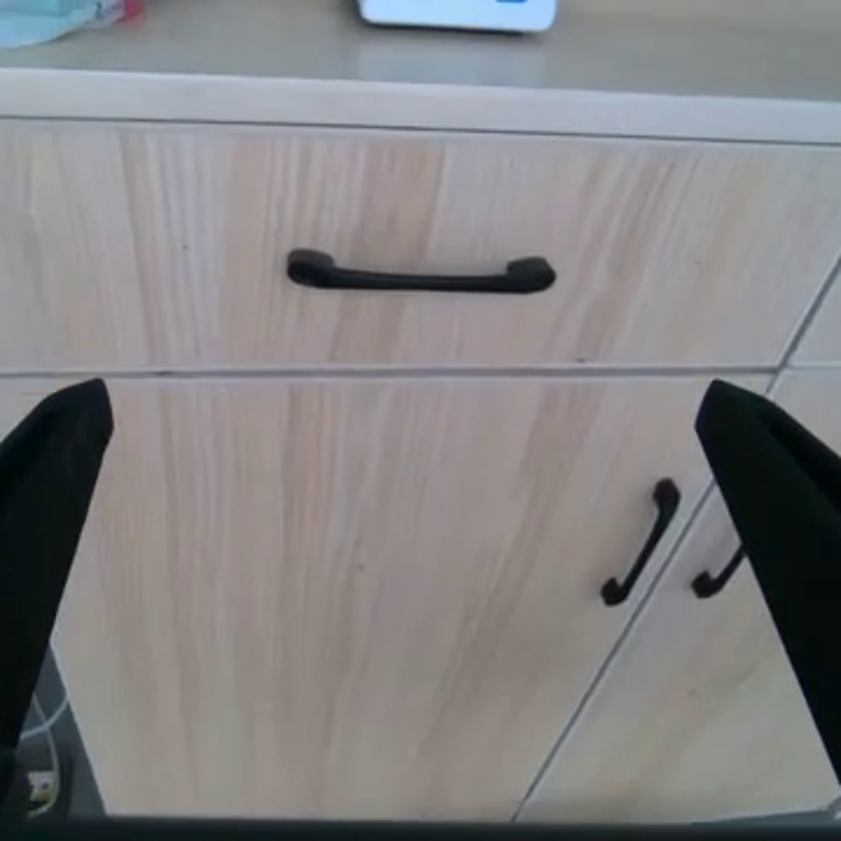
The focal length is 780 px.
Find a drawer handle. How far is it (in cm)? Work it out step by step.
Pixel: (421, 276)
Edges: (286, 267), (554, 278)
Size in pixels = √((554 − 286)² + (278 − 267)²) = 268 px
Actual size ≈ 13.3 cm
Distance = focal length × actual size ÷ size in pixels = 780 × 13.3 ÷ 268 = 38.7 cm
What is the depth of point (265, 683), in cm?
64.8
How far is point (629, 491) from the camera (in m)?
0.52
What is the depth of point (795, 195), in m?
0.38
